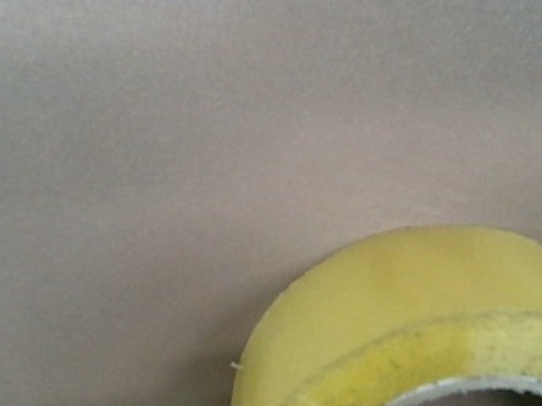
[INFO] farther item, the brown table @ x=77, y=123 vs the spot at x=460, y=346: brown table @ x=77, y=123
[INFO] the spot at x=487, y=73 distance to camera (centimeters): 15.7
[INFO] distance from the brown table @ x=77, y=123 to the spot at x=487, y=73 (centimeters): 9.3
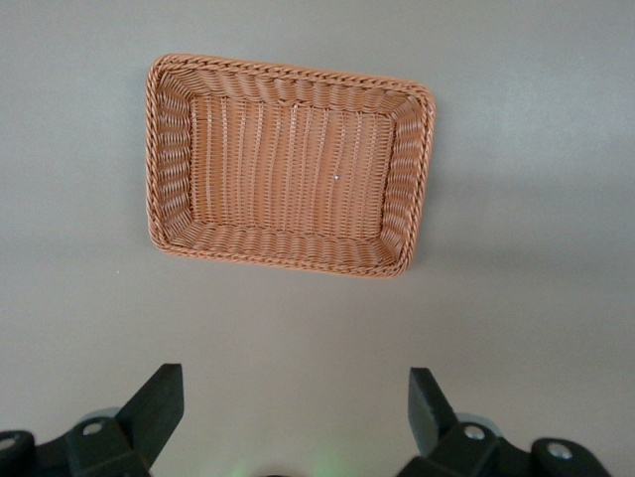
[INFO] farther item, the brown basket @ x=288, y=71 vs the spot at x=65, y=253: spot at x=65, y=253
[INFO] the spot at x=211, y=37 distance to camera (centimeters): 49.1
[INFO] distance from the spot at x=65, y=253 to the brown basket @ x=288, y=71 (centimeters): 42.0
